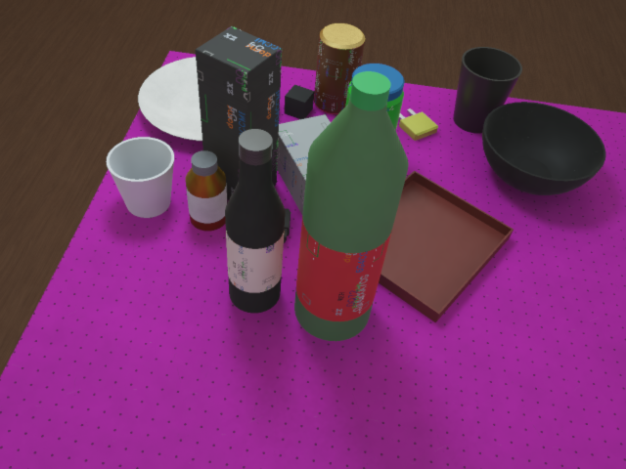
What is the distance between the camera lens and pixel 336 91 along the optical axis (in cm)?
90.5

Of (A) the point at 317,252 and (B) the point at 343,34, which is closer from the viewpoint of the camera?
(A) the point at 317,252

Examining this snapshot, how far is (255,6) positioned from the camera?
279.1 centimetres

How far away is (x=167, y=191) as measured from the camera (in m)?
0.759

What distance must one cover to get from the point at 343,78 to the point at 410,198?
0.688 feet

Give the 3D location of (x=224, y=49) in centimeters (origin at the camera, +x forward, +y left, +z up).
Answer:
(66.1, 9.7, 20.2)

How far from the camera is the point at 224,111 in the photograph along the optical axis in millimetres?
695

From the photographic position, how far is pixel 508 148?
35.63 inches

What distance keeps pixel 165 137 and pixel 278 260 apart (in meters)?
0.341

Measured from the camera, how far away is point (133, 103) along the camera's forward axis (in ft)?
7.414

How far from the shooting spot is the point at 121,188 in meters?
0.730

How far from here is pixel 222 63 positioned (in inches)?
25.49

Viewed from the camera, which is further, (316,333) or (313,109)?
(313,109)

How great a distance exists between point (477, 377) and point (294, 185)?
328 mm

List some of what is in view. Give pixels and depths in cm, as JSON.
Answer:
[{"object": "tray", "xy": [437, 246], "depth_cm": 77.5}, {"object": "bottle", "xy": [206, 191], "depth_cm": 71.5}, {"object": "cup", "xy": [140, 166], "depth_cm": 78.3}]

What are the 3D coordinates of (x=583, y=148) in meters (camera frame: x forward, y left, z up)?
(0.870, -0.388, 0.124)

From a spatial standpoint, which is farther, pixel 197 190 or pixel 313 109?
pixel 313 109

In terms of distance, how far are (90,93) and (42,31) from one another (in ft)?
1.618
